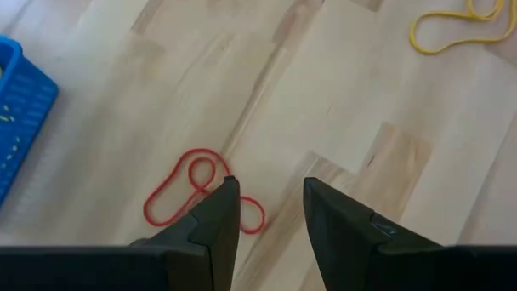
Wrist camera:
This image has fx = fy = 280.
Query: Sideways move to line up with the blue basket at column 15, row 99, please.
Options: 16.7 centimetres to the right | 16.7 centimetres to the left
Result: 16.7 centimetres to the left
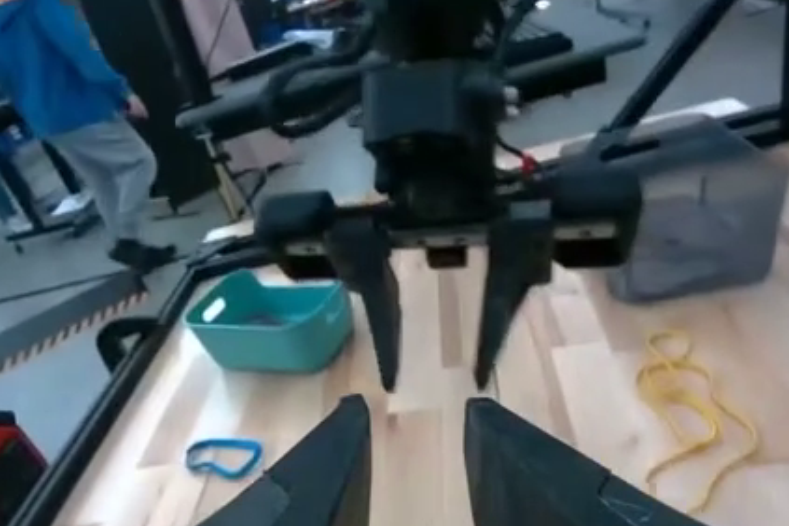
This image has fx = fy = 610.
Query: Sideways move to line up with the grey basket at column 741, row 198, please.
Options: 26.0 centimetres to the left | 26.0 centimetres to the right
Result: 26.0 centimetres to the right
